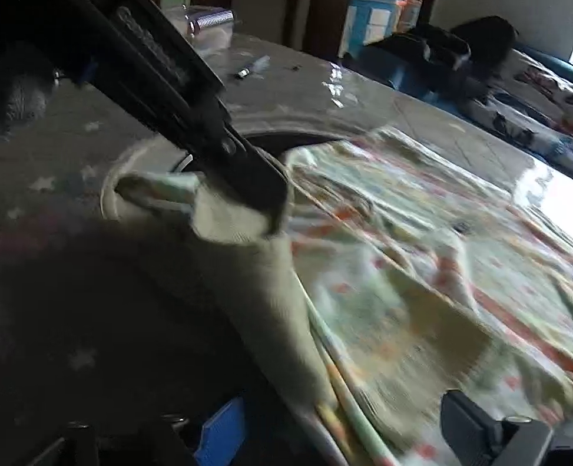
Q1. Which one is more in the foreground, the surface at (350, 172) or the surface at (360, 244)?
A1. The surface at (360, 244), it seems.

Q2. If I'm looking through this camera, how far away is the surface at (335, 50) (cm)? Round it.
A2. The surface at (335, 50) sits about 284 cm away.

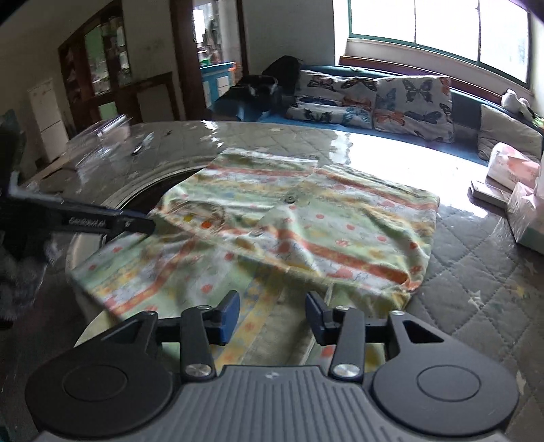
Q3. Which one is more in the foreground, the surface at (75, 166) or the surface at (173, 69)?
A3. The surface at (75, 166), it seems.

Q4. If I'm looking through this camera, how far away is the surface at (311, 29) (cm)? Round it.
A4. The surface at (311, 29) sits about 147 cm away.

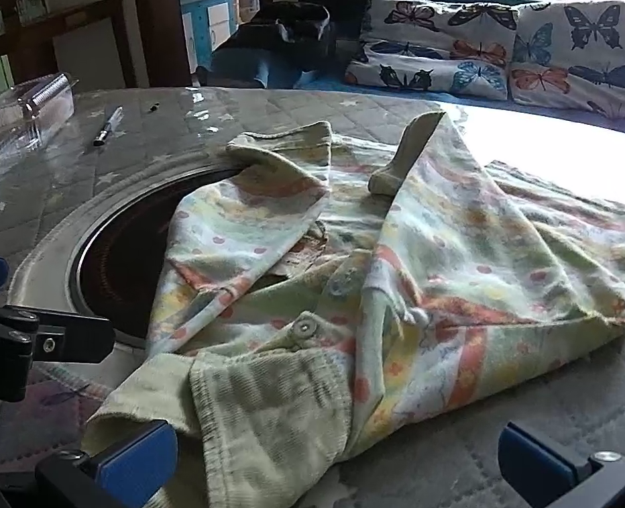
Q5. Which one is more in the foreground, the surface at (16, 367) or the surface at (477, 3)?
A5. The surface at (16, 367), it seems.

Q6. If I'm looking through this camera, how far away is the surface at (330, 441) (cm)? Round it.
A6. The surface at (330, 441) sits about 18 cm away.

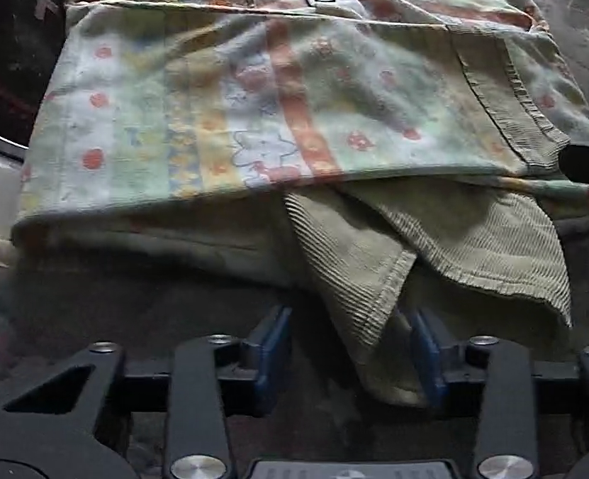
Q7. Which one is more in the foreground, the surface at (186, 418) or the surface at (378, 202)?
A7. The surface at (186, 418), it seems.

Q8. If I'm looking through this camera, how far away is the surface at (157, 64) (cm)? Round it.
A8. The surface at (157, 64) sits about 22 cm away.

